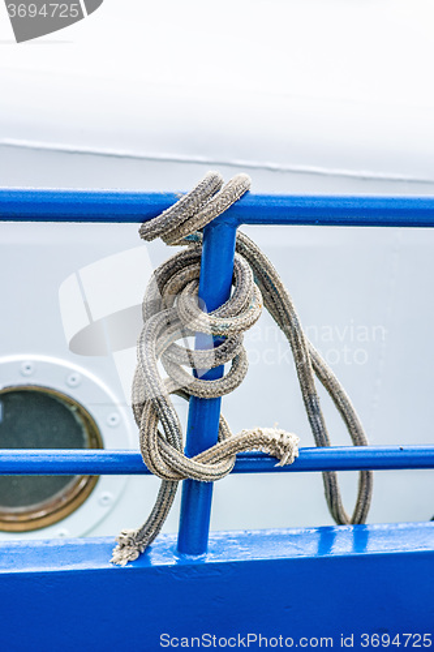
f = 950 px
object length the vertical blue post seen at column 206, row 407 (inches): 17.1
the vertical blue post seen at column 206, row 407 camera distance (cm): 124.0
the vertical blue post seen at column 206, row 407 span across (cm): 3.4
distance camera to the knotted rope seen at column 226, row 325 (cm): 117.0
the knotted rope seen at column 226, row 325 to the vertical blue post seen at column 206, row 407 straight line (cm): 13.0
